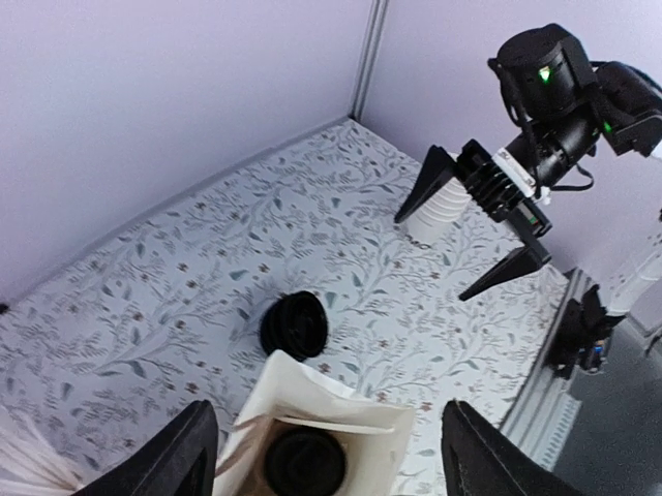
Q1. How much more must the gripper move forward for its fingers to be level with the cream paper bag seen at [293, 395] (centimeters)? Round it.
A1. It's 11 centimeters.

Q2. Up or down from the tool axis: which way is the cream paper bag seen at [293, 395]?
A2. Move down.

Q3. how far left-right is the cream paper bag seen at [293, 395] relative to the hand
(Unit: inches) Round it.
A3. That's 1 inch left.

